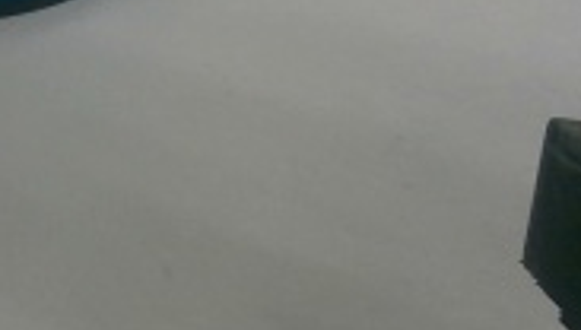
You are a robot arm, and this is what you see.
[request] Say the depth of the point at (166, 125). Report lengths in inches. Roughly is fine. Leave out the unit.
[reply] 7
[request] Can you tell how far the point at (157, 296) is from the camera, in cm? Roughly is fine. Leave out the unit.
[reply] 15
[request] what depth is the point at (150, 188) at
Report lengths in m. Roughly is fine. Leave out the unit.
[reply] 0.17
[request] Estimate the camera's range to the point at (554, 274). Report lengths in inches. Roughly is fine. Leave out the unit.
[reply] 4
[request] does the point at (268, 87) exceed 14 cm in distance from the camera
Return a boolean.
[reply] true
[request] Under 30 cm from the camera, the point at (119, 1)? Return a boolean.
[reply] true
